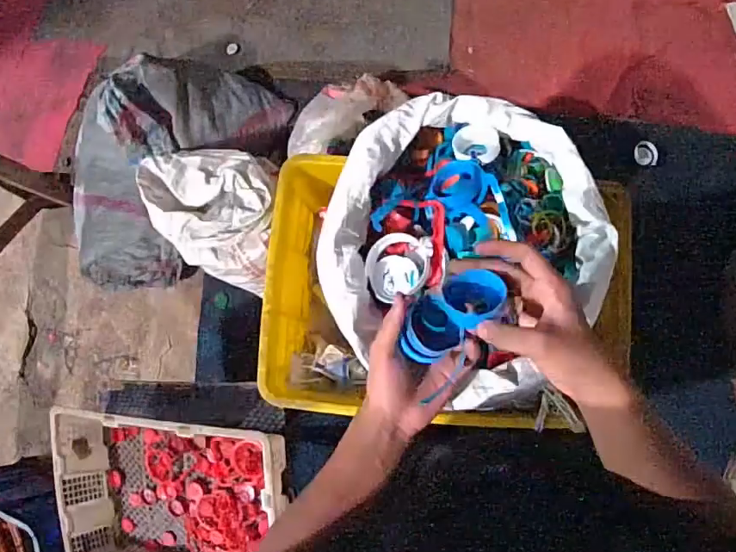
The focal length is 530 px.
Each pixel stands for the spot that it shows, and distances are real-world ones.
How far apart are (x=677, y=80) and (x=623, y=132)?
267 millimetres

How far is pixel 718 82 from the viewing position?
1316 mm

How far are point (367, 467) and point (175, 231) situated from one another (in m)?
0.848

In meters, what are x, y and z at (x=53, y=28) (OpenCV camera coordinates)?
(-1.553, -1.055, 1.956)

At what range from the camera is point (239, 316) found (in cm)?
149.5

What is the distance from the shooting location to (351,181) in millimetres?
605

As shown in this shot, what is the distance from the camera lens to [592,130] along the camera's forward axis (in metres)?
1.443

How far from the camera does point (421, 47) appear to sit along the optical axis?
157.8cm

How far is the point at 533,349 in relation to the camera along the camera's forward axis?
40.2cm

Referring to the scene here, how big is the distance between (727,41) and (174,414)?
194.3cm

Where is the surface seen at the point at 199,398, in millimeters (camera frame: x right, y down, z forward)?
(-347, 246, 1011)

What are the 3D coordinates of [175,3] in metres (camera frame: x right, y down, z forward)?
(-0.780, -0.975, 1.715)

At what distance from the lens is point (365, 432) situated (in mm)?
491

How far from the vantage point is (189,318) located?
4.988 ft

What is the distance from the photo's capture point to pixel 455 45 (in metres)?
1.564
